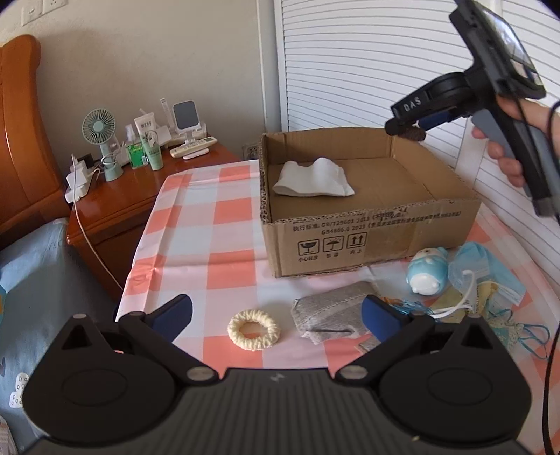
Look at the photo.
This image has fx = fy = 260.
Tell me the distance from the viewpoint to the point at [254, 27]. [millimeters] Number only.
751

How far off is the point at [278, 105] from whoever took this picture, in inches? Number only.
38.6

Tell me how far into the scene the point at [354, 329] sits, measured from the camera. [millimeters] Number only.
207

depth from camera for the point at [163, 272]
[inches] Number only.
11.3

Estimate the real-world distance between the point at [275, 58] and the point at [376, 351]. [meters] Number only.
1.060

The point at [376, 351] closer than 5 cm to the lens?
no

